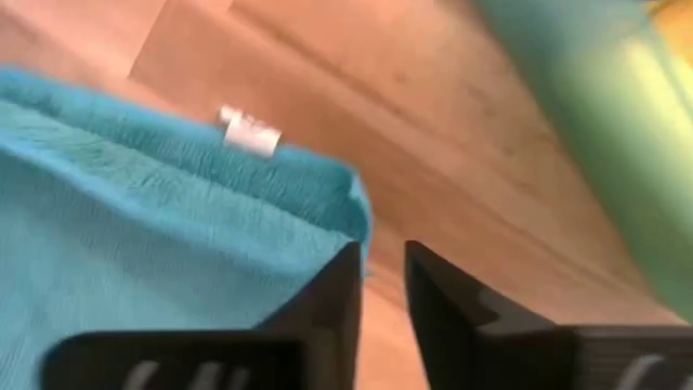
Where in the image do you see a small white label, and how far from the camera (in cm)?
<249, 132>, 14.5 cm
